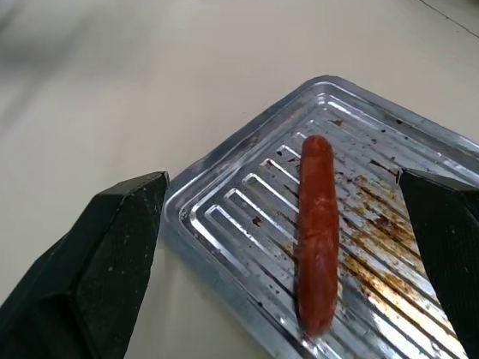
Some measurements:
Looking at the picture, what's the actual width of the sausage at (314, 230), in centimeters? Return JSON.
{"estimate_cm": 1.8}
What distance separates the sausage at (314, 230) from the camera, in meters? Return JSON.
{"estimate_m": 0.147}
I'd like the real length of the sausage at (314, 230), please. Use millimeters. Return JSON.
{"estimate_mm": 98}
